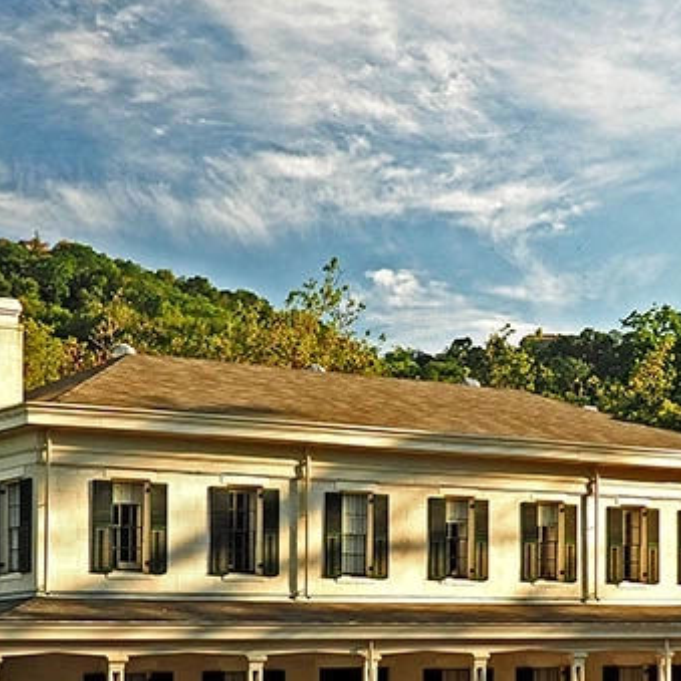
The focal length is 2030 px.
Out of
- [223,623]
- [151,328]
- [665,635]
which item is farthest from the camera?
[151,328]

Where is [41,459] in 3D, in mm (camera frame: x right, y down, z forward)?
(-5050, 2006, 34143)

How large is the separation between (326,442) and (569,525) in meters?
6.69

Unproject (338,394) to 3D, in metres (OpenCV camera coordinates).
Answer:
(-0.05, 1.10, 41.37)

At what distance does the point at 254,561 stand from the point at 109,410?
4.32 m

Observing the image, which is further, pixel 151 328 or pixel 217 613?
pixel 151 328

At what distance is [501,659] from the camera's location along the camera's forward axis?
3884 cm

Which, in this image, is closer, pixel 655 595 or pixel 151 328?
pixel 655 595

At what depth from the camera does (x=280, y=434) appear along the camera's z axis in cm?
3625

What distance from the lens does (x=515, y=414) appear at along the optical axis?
43933 millimetres

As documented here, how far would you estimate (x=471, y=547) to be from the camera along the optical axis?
39.5 meters

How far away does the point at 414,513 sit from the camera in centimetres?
3876

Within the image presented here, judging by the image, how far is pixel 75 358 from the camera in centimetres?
6750

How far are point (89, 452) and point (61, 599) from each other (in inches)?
101

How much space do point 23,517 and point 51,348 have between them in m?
33.2

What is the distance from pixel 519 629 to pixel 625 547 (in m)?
6.87

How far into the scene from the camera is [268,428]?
1418 inches

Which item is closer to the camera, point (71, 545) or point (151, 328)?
point (71, 545)

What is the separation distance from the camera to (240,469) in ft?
119

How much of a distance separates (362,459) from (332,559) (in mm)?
1946

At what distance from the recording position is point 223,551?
3600cm

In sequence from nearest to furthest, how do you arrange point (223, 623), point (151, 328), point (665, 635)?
point (223, 623), point (665, 635), point (151, 328)

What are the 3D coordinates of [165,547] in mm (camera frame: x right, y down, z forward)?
(-3037, 3594, 35307)
